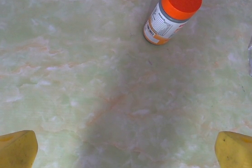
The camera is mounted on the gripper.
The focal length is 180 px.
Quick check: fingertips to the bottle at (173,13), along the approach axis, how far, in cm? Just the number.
17.7
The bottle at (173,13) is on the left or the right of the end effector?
right
